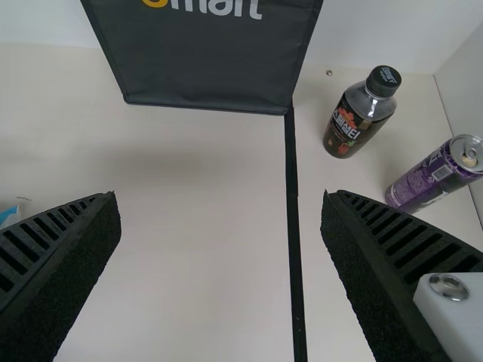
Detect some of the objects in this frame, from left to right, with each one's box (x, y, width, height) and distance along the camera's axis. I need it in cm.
1. blue plastic wrapper: [0, 205, 21, 24]; 41.1 cm
2. dark plastic bottle: [323, 66, 78, 92]; 40.4 cm
3. purple drink can: [385, 135, 98, 78]; 34.7 cm

